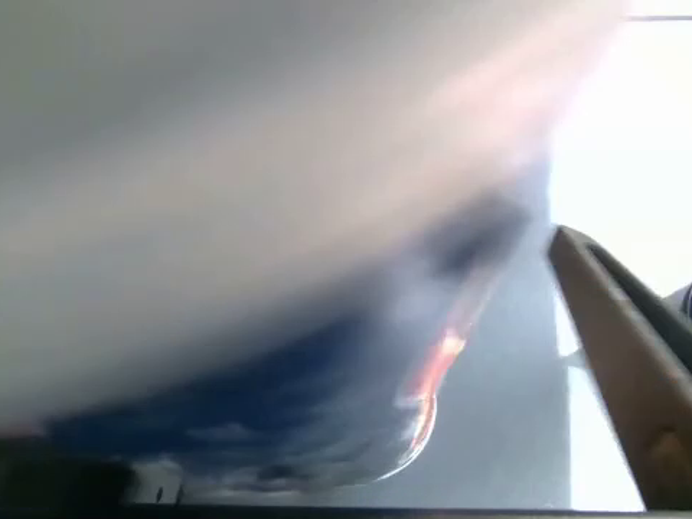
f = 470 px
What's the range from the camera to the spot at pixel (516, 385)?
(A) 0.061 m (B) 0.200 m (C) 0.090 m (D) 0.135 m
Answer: (B) 0.200 m
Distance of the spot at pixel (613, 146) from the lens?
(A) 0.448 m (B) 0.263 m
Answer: (B) 0.263 m
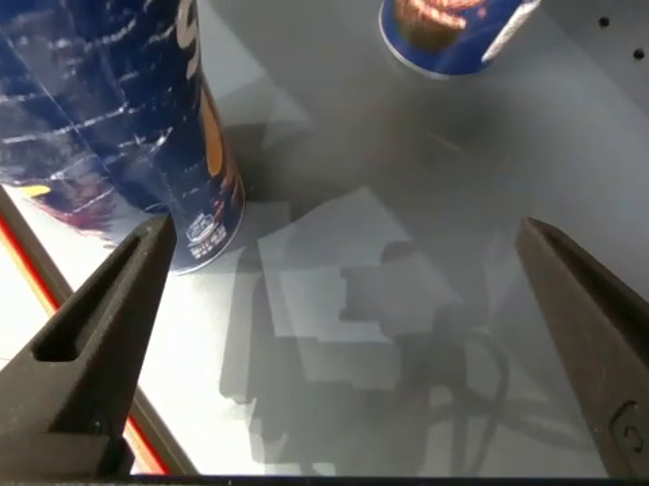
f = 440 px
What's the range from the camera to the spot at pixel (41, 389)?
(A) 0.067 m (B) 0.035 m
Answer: (A) 0.067 m
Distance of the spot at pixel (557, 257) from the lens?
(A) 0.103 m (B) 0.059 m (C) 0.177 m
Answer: (A) 0.103 m
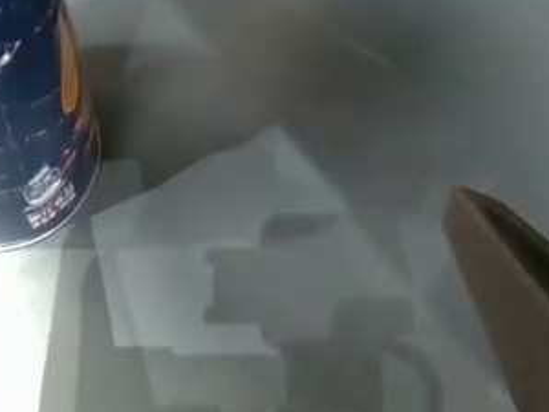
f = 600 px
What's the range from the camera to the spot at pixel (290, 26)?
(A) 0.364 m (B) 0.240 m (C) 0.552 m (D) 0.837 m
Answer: (B) 0.240 m
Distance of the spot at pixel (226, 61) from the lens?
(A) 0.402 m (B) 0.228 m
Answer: (B) 0.228 m
